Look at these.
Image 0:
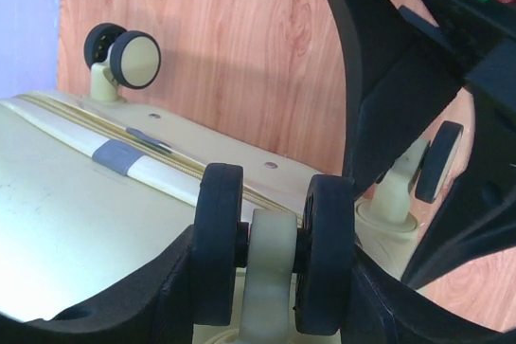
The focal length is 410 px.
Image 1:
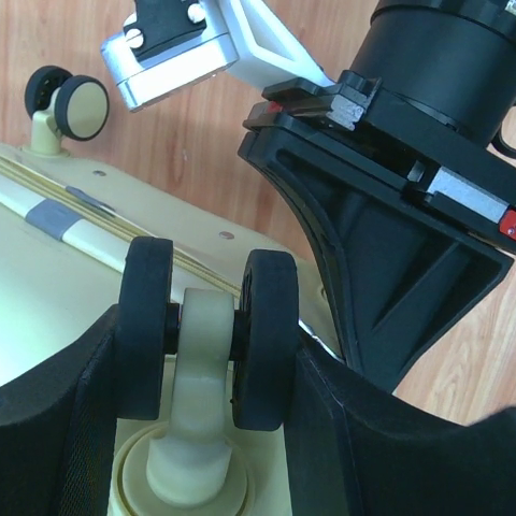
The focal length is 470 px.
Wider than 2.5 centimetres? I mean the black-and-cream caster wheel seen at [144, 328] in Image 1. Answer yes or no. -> no
